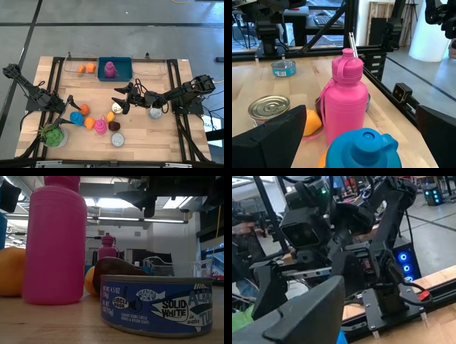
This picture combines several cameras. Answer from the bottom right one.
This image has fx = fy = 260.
Order the spot at (x=303, y=338) and the spot at (x=295, y=242) by distance to the camera: which is closest? -> The spot at (x=303, y=338).
What's the camera depth reading for the spot at (x=311, y=341)? -> 7.9 cm.
How much deeper does the spot at (x=415, y=264) sit in the image than the spot at (x=369, y=275)? -> 210.9 cm.
Which of the two, the spot at (x=438, y=260) or the spot at (x=312, y=282), is further from the camera? -> The spot at (x=438, y=260).
